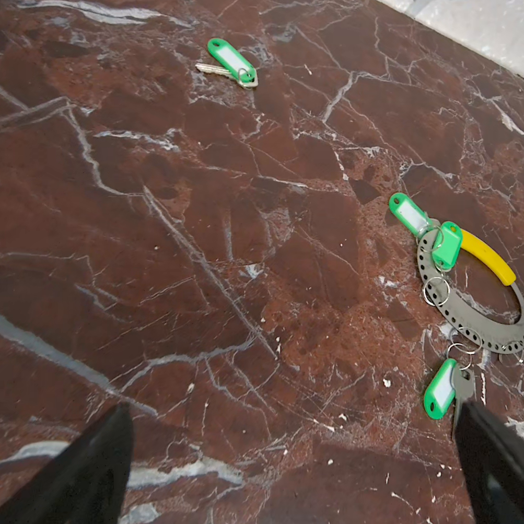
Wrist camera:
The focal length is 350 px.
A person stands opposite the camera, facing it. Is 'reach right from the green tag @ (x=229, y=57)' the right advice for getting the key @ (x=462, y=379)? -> no
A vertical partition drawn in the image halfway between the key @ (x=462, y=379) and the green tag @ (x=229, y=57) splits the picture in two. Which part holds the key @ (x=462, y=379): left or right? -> right
